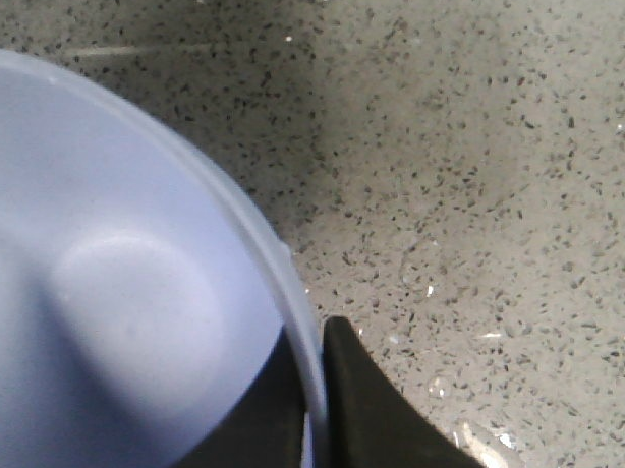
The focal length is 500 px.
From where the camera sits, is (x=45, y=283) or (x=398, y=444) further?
(x=45, y=283)

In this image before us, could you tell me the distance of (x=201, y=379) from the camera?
14.6 centimetres

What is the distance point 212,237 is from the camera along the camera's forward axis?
134mm

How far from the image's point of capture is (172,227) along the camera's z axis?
138 millimetres

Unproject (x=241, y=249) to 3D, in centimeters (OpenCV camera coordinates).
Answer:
(-1.9, 0.4, 13.1)

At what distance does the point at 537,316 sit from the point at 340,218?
7.2 centimetres

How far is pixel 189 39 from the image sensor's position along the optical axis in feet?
0.55

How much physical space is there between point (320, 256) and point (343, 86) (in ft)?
0.19

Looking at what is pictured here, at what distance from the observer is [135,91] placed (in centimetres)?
17.0

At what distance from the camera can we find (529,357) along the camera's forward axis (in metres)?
0.16

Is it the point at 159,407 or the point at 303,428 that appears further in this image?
the point at 159,407

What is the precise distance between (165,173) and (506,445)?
13.7 centimetres

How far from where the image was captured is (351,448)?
0.07 meters

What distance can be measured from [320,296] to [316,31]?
0.291 ft

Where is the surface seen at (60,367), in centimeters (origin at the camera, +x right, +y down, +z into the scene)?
(-7.4, 3.9, 15.0)

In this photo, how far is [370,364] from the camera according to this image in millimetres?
92

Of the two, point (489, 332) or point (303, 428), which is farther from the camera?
point (489, 332)

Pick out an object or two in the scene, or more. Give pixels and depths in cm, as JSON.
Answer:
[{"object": "lighter blue bowl", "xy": [111, 293], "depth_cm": 14.8}]
